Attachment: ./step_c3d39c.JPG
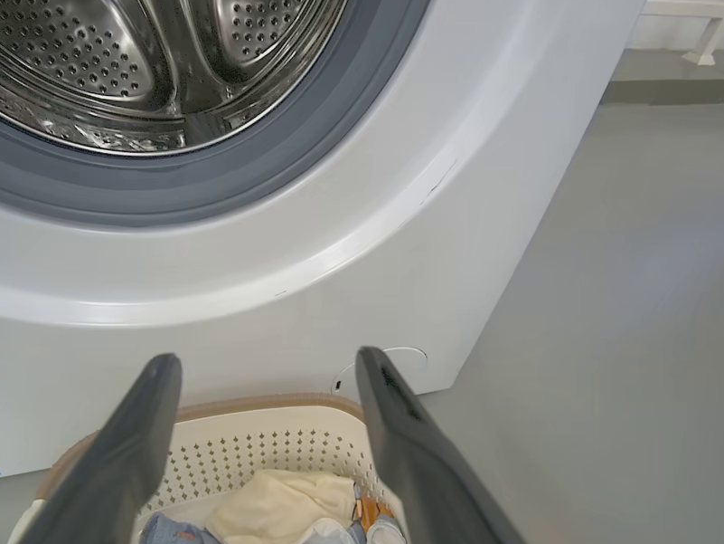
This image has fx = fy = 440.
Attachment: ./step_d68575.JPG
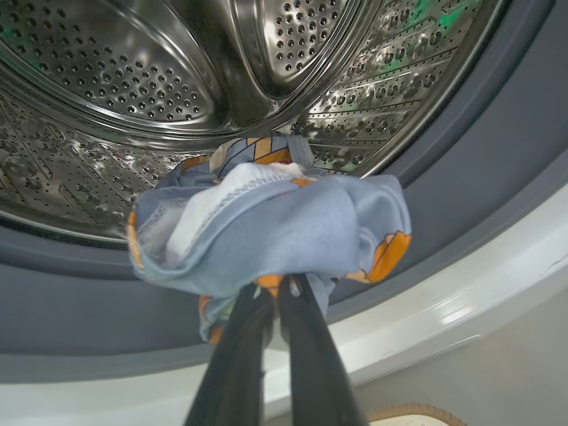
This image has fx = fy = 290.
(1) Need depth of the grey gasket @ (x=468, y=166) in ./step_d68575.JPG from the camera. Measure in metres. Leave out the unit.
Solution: 0.144
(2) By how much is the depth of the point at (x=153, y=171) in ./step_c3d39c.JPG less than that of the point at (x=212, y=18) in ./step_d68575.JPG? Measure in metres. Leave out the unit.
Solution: 0.059
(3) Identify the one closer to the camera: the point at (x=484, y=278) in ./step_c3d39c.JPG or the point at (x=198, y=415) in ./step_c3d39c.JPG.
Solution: point at (x=198, y=415) in ./step_c3d39c.JPG
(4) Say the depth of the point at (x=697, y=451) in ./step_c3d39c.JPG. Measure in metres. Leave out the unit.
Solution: 0.531
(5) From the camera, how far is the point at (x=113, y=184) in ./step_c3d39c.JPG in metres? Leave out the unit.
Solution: 0.251
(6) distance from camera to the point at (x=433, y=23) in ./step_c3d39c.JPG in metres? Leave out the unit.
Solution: 0.251
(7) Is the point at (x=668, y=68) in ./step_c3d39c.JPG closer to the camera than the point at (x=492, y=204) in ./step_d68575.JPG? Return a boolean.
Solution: False
